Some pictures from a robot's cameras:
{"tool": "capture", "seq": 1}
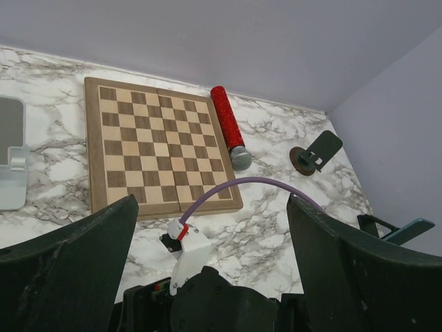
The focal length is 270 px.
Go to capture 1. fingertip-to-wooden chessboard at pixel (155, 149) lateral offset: left: 12.2 cm
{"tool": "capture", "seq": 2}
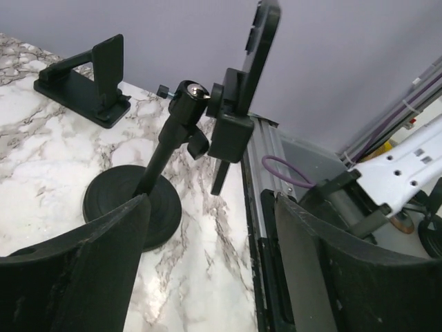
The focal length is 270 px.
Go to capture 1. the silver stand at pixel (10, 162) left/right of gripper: left
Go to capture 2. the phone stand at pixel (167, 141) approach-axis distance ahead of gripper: 8.7 cm
